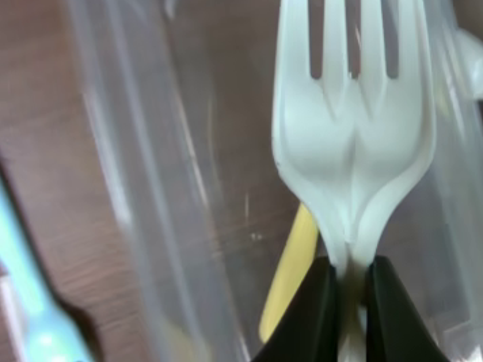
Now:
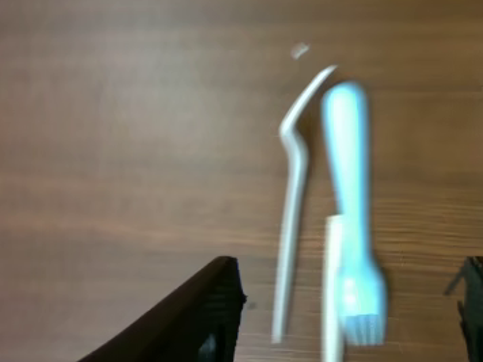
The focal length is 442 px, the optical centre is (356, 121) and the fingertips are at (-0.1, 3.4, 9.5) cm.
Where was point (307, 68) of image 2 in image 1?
out of view
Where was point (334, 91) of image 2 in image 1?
out of view
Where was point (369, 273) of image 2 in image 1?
[60, 320]
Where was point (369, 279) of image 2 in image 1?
[64, 327]
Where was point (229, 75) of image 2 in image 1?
out of view
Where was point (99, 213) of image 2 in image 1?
out of view
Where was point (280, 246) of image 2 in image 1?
out of view
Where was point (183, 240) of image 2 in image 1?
out of view
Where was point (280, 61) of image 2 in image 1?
out of view
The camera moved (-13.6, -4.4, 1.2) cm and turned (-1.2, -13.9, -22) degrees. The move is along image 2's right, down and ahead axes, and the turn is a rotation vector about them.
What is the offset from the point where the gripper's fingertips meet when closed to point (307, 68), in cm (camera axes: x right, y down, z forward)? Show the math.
Same point in image 1: out of view, so can't triangulate
Depth ≈ 27.2 cm
Right of the camera = (x - centre x) · depth / focal length = (307 - 356) · 27.2 / 442 = -3.0 cm
Down from the camera = (y - centre y) · depth / focal length = (68 - 121) · 27.2 / 442 = -3.3 cm
Offset = (right, down, depth) - fingertips = (-3.0, -3.3, 27.2) - (-0.1, 3.4, 9.5) = (-2.9, -6.7, 17.7) cm
Between the fingers? no
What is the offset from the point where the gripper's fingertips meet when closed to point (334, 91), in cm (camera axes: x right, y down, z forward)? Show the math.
Same point in image 1: out of view, so can't triangulate
Depth ≈ 26.5 cm
Right of the camera = (x - centre x) · depth / focal length = (334 - 356) · 26.5 / 442 = -1.3 cm
Down from the camera = (y - centre y) · depth / focal length = (91 - 121) · 26.5 / 442 = -1.8 cm
Offset = (right, down, depth) - fingertips = (-1.3, -1.8, 26.5) - (-0.1, 3.4, 9.5) = (-1.2, -5.2, 17.0) cm
Between the fingers? no
